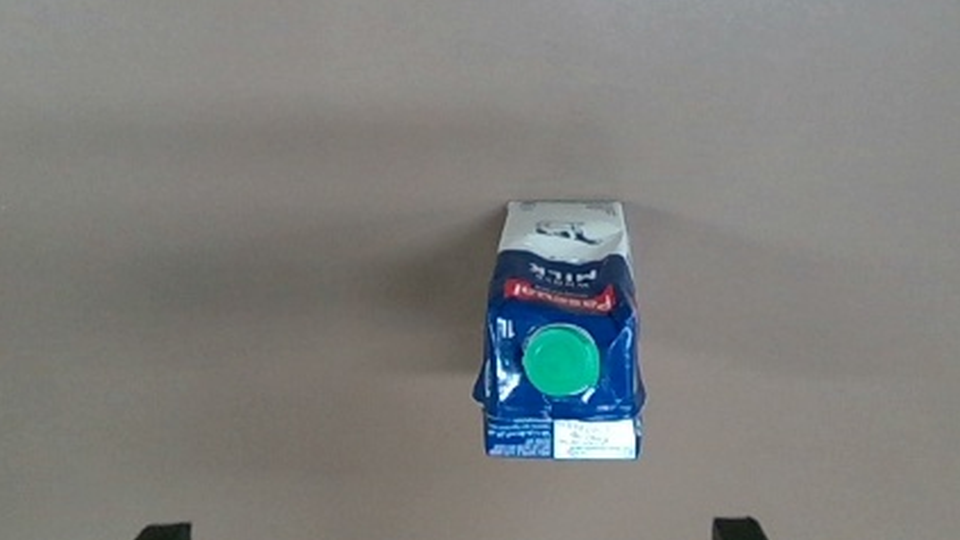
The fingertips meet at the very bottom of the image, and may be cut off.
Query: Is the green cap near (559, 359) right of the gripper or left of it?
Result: Right.
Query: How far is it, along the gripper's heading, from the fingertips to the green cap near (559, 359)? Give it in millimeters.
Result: About 224 mm.
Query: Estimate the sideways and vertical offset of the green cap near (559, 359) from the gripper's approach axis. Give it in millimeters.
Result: Right 34 mm, down 31 mm.
